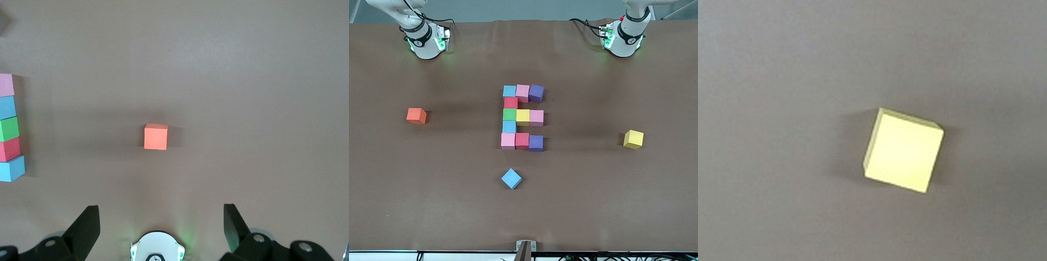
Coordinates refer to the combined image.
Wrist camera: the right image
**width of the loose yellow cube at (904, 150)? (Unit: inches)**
2.6

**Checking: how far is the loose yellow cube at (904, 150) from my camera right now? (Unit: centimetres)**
56.9

